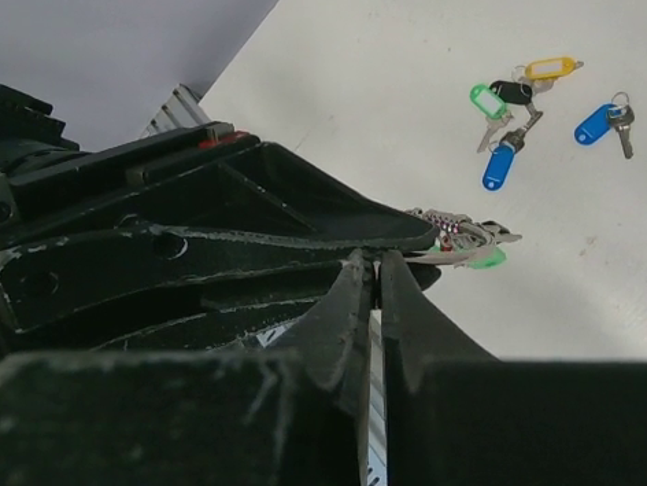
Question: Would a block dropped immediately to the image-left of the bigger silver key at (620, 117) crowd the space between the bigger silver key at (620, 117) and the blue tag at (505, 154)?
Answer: yes

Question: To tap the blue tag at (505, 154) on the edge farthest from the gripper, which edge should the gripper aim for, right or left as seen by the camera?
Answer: right

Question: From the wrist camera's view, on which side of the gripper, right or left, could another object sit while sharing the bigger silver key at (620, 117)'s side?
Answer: right

